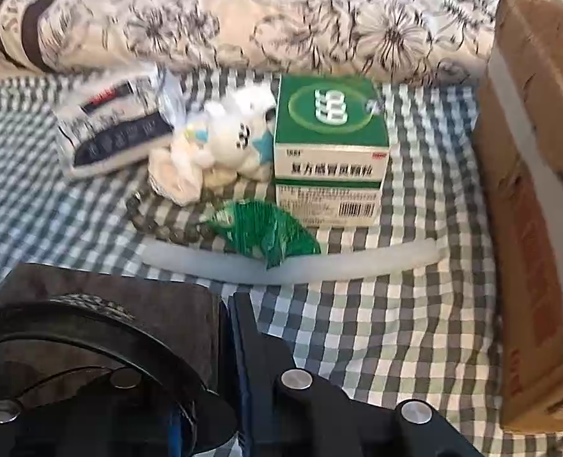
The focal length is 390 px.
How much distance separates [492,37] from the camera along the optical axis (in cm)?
35.5

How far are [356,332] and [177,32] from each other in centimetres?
36.4

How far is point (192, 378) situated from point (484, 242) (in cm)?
26.0

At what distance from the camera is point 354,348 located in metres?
0.24

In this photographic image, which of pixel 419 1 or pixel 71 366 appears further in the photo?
pixel 419 1

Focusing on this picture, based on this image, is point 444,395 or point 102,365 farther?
point 444,395

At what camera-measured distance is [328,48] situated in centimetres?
38.9

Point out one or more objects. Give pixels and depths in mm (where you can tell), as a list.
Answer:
- dark round lidded container (94, 360)
- tissue pack (114, 136): 322 mm
- white tube (336, 267): 274 mm
- bead bracelet (157, 228)
- white plush toy (234, 143): 297 mm
- green medicine box (330, 149): 244 mm

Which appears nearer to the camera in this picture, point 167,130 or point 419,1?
point 167,130

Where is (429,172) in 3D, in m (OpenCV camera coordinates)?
(0.131, -0.046, 0.328)

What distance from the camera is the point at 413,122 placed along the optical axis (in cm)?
36.5

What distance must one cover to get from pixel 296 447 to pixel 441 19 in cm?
43.8

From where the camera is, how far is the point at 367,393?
8.66 inches

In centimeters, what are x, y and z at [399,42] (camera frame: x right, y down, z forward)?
(13.2, -19.1, 37.2)

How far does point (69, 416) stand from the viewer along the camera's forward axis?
65 millimetres

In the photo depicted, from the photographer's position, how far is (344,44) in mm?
382

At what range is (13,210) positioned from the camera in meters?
0.31

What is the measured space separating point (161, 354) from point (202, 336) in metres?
0.01
